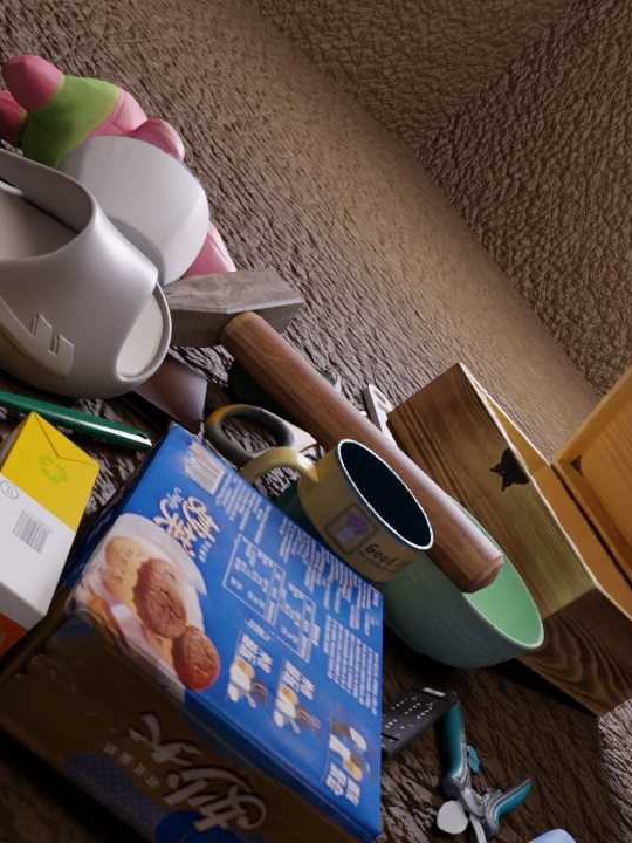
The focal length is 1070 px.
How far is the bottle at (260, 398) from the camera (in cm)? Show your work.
Edges: (226, 379), (341, 388)
Physical span ≈ 9.7 cm
Span in the image = √((341 - 226)² + (388 - 379)²) = 115 px
Distance from the camera = focal length · physical span / span in the image = 1070 · 9.7 / 115 = 90.3 cm
